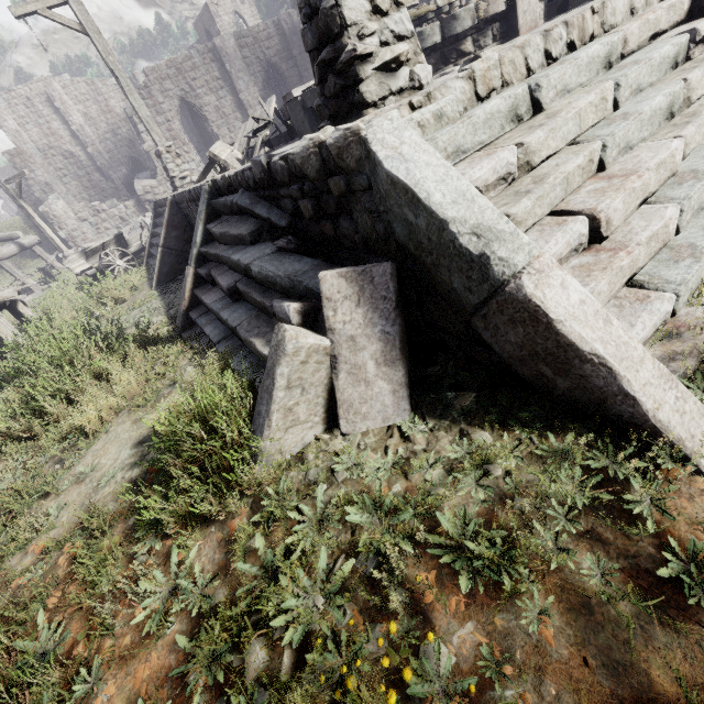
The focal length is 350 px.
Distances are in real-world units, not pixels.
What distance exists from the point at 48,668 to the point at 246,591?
1.09 meters

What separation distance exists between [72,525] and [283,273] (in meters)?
2.53

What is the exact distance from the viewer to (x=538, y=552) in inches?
59.7

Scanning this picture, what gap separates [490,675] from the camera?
1.27 metres

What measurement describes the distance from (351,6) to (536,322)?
256 cm

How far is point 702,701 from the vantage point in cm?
111

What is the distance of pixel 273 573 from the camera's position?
74.4 inches

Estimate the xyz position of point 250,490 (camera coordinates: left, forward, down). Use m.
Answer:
(0.67, 2.31, 0.91)

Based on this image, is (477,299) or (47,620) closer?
(477,299)

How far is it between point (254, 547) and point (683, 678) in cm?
186

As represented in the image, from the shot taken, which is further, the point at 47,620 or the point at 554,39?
the point at 554,39

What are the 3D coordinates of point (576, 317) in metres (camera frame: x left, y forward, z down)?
(-1.12, 1.76, -0.17)

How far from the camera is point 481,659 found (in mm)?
1321

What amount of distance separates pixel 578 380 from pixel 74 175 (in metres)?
38.1

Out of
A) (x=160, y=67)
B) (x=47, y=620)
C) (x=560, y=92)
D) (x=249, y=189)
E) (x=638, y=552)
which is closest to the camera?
(x=638, y=552)

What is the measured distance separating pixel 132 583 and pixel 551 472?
229cm

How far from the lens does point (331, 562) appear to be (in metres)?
1.81

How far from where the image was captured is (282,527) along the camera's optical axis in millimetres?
2035

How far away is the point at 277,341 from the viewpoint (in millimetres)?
2375

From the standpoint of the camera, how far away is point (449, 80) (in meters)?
2.28

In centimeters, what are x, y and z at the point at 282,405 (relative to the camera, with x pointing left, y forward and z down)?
(46, 234, 35)

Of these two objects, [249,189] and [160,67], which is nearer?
[249,189]

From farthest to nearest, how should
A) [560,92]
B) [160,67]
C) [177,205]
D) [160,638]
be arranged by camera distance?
[160,67], [177,205], [560,92], [160,638]
